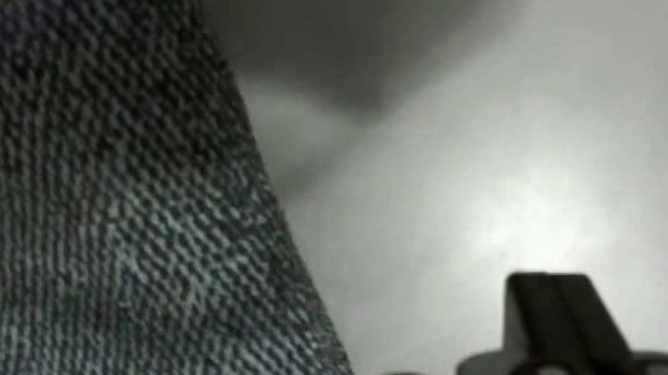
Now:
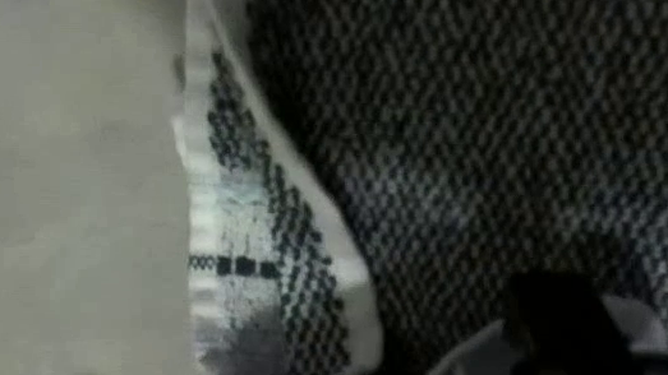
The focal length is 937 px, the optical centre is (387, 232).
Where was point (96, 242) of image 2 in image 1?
out of view
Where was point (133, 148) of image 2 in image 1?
out of view
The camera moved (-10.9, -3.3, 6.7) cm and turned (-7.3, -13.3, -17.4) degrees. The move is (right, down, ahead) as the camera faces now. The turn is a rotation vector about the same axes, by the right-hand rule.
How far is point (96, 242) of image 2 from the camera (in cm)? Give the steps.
In image 1: out of view, so can't triangulate
Depth: about 26.0 cm
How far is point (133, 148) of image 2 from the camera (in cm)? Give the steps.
In image 1: out of view, so can't triangulate
Depth: about 24.5 cm
